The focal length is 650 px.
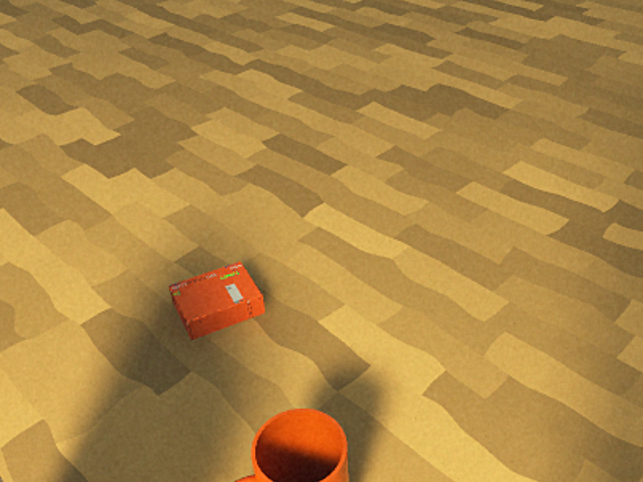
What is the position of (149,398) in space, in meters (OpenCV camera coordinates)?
(-0.178, 0.163, 0.672)

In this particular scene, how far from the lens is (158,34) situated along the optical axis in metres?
1.499

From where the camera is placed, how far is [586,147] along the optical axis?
1.024 m

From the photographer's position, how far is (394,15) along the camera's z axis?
1537 mm

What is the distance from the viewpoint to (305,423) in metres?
0.528

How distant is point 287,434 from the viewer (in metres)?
0.534

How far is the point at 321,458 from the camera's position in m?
0.554

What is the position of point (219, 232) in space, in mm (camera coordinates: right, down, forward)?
(-140, -11, 892)

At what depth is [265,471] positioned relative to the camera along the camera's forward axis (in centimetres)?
53.2

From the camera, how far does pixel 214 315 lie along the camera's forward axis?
2.387 ft

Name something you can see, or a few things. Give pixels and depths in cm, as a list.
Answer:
- mug (295, 462): 56.0 cm
- box (216, 300): 74.0 cm
